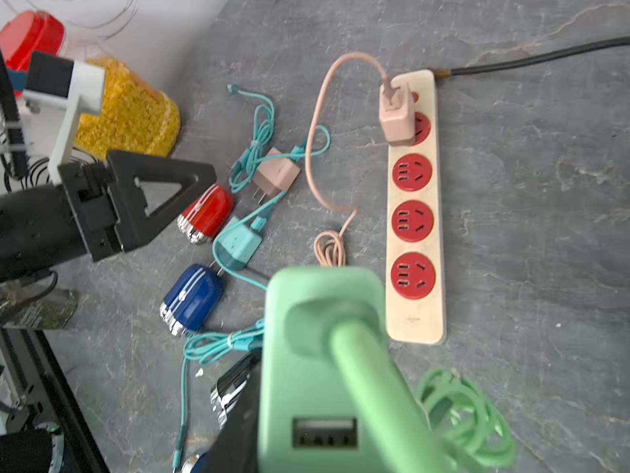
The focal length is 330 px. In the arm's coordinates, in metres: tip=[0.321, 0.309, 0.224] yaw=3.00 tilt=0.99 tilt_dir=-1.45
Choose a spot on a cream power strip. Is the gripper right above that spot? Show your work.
Cream power strip: pixel (413, 186)
Going straight down, the gripper lands at: (421, 376)
Offset right in the image: about 0.016 m (measured parallel to the ground, though from here the point appears left of the landing spot)
Offset up in the image: about 0.145 m
Image right, in the arm's axes = (cos(yaw), sin(yaw)) = (cos(3.00), sin(3.00)) = (-0.990, 0.141)
Image up, in the arm's axes = (-sin(yaw), cos(yaw)) = (-0.141, -0.990)
Move = offset right * image right + offset up * image up = 0.016 * (-0.990, 0.141) + 0.145 * (-0.141, -0.990) = (-0.036, -0.141) m
New position = tip + move = (0.321, 0.309) + (-0.036, -0.141) = (0.285, 0.168) m
Length of the move = sqrt((-0.036)^2 + (-0.141)^2) = 0.146 m
Lined up (within 0.02 m)? 0.146 >= 0.02, so no
